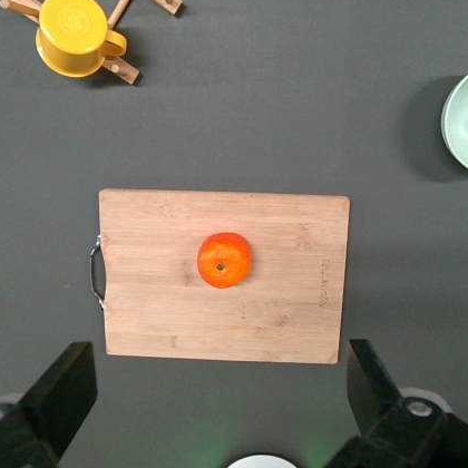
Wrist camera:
Is the yellow cup most distant from the right or left edge of the photo?

right

To bring the orange at (225, 251) toward the yellow cup, should the gripper drag it leftward in the image?

yes

